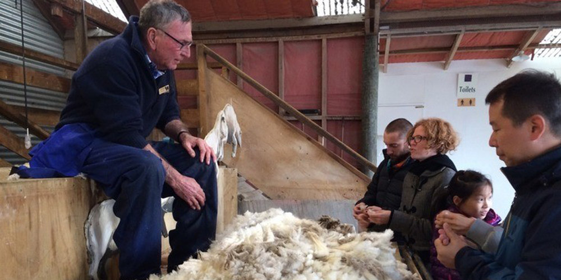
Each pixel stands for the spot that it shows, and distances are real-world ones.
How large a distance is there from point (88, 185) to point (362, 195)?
289 cm

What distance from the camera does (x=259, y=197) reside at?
13.7 feet

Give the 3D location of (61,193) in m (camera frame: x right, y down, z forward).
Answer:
(-0.83, 0.20, 1.31)

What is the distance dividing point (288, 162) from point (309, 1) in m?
2.48

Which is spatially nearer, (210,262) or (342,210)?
(210,262)

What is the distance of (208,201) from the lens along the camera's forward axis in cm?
173

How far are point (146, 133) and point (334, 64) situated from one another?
13.3ft

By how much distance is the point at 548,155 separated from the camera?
923 millimetres

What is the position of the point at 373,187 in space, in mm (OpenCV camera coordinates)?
(630, 323, 2324)

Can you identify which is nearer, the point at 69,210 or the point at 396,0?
the point at 69,210

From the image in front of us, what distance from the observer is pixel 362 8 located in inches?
200

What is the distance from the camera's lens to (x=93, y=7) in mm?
4652

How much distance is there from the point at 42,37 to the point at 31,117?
105 inches

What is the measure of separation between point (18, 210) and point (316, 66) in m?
4.80

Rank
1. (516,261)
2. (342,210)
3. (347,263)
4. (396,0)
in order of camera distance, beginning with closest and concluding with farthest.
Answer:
(516,261) < (347,263) < (342,210) < (396,0)

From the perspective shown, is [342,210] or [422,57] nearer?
[342,210]

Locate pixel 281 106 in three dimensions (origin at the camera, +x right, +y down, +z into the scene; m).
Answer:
(0.02, -0.39, 4.00)

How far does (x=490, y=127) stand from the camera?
6070mm

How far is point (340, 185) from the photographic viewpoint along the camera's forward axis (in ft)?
12.5

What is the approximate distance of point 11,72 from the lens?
312 cm

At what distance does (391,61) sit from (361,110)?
180 cm

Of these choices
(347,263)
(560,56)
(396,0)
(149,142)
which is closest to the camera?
(347,263)

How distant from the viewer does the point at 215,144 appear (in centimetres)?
266
